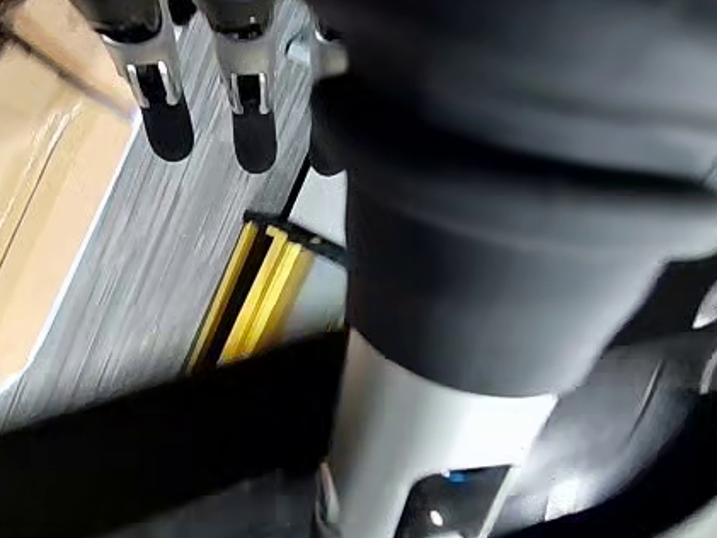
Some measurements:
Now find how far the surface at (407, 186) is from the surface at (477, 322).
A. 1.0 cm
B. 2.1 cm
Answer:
B.
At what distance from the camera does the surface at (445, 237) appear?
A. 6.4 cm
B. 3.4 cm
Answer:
A.
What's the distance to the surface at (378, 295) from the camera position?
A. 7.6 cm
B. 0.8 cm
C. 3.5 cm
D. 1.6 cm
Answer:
A.
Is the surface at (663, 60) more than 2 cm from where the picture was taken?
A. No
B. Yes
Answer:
B.
